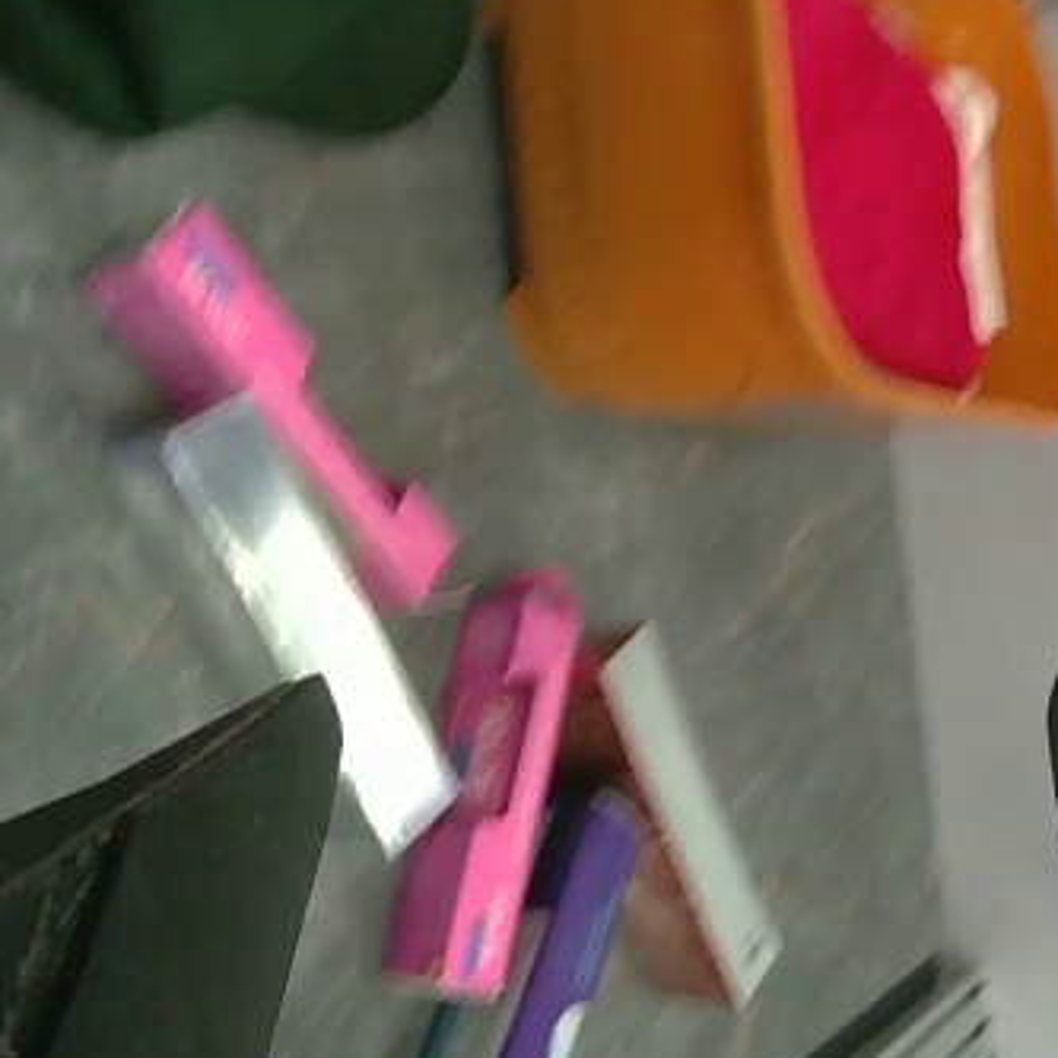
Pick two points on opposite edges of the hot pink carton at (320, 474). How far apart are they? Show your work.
True size ≈ 15.8 cm
Opposite edges: (147, 248), (420, 603)
Size in pixels = sqrt((420 - 147)^2 + (603 - 248)^2) = 448 px
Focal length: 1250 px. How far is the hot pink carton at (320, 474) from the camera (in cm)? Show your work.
Depth = focal length * true size / size in pixels = 1250 * 15.8 / 448 = 44.1 cm
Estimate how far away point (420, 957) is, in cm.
48.2
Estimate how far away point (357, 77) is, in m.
0.491
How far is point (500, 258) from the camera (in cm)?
59.4
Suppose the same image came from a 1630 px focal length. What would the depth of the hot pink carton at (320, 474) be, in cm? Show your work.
Depth = focal length * true size / size in pixels = 1630 * 15.8 / 448 = 57.5 cm
